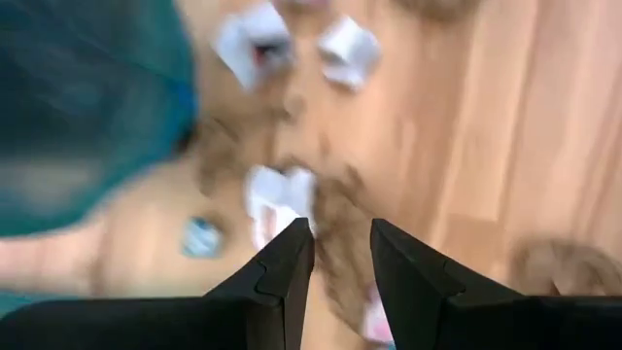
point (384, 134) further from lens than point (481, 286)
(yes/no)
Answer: yes
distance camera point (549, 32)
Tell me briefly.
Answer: Roughly 11.4in.
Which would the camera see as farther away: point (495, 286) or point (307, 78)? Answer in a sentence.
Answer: I'd go with point (307, 78).
